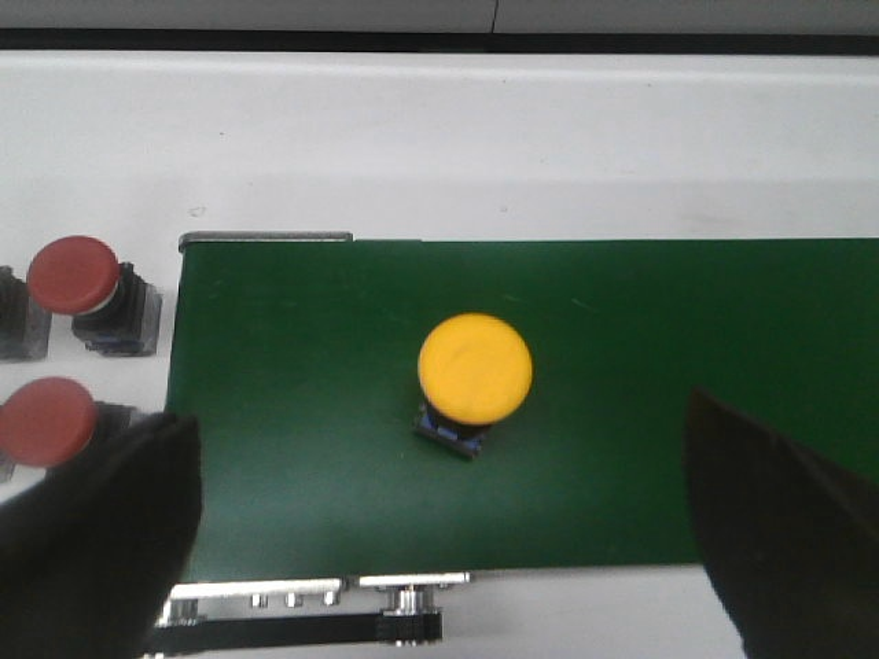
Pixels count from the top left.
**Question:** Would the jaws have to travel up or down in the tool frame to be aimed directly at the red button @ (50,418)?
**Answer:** down

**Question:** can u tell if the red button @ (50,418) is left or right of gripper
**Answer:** left

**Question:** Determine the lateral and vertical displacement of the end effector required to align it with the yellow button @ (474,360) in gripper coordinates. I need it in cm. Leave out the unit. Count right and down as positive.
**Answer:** (1, 3)

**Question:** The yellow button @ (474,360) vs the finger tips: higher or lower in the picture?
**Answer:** higher

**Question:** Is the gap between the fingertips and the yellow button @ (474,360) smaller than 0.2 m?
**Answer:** yes

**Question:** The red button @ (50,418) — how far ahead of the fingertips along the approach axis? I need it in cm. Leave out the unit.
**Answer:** 15

